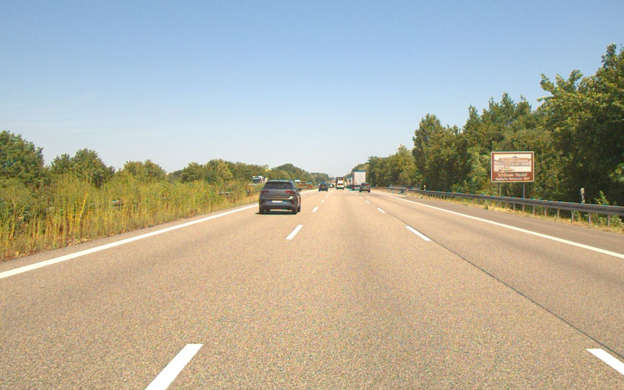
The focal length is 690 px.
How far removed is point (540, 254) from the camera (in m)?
14.6

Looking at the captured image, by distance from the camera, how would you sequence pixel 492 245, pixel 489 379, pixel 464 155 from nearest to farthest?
pixel 489 379, pixel 492 245, pixel 464 155

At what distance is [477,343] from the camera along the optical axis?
21.9 feet

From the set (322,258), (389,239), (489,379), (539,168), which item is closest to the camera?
(489,379)

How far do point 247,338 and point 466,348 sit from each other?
6.90 feet

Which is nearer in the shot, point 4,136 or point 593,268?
point 593,268

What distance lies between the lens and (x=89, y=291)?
9.60 m

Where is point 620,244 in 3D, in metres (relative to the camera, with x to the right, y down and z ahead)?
(7.80, 1.21, 17.00)

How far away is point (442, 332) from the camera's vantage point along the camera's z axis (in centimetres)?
703

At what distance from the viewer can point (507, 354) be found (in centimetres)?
612

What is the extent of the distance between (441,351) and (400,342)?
1.52 feet

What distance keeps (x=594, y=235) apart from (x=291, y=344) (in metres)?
16.5

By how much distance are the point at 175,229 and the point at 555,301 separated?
15.1 meters

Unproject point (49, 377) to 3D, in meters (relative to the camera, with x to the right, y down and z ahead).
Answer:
(-2.03, 1.34, 5.52)

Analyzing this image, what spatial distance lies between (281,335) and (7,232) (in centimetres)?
1046

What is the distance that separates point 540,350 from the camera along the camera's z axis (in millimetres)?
6213

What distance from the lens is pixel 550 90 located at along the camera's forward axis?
41036mm

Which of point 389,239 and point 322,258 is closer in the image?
point 322,258

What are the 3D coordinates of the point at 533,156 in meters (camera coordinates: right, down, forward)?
(16.71, -2.77, 50.86)

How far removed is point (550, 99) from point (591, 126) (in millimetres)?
6152

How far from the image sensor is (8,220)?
16.1 meters

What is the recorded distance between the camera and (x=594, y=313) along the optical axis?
25.8 ft

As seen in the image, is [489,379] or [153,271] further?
[153,271]
